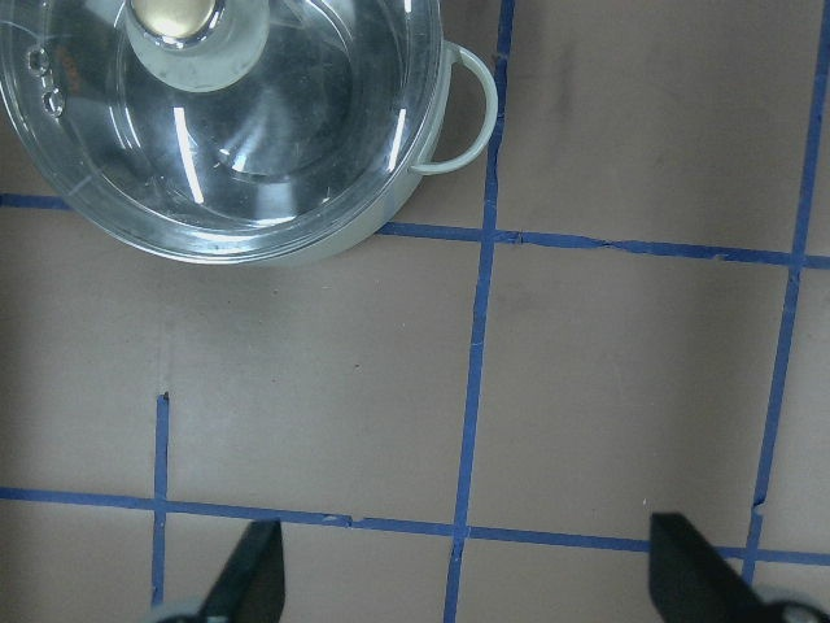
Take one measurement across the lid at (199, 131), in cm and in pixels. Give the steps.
Physical size ≈ 21.9 cm
Edge pixels: (18, 131), (422, 131)
Size in the image = 422 - 18 = 404 px
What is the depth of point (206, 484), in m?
0.49
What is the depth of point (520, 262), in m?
0.47
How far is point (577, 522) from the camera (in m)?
0.49
